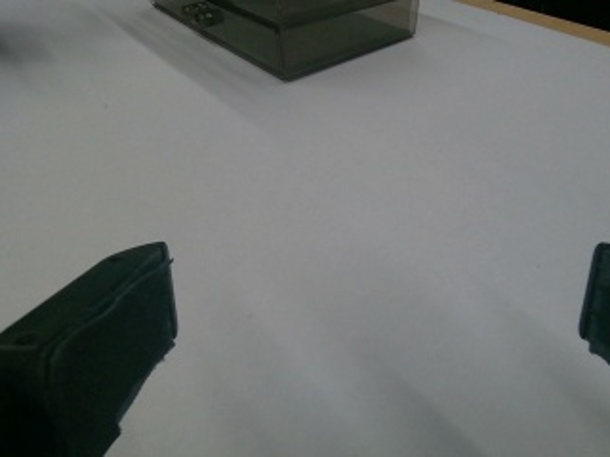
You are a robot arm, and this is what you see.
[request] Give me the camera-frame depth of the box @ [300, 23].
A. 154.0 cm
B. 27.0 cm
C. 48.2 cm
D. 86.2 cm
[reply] B
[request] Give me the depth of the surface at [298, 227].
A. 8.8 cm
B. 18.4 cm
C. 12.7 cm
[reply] B
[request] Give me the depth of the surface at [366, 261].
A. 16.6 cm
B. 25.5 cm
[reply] A
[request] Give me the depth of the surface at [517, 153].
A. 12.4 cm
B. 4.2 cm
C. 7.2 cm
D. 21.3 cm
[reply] D
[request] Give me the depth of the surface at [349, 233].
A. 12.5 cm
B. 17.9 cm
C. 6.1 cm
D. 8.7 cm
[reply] B
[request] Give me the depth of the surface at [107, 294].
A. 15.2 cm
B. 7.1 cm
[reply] B
